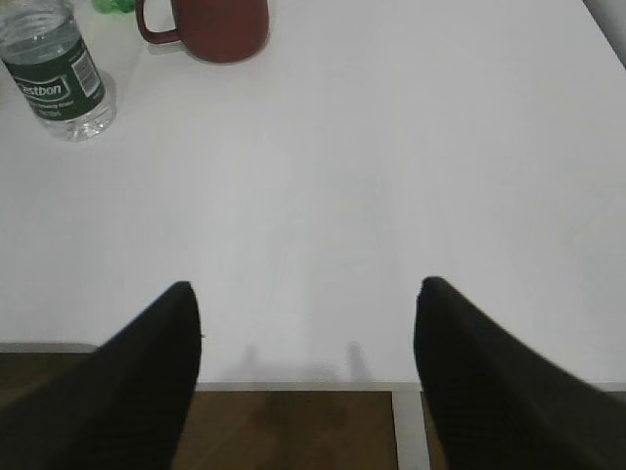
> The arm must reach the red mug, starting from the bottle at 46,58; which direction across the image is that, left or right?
right
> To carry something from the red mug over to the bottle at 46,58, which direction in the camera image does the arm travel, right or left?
left
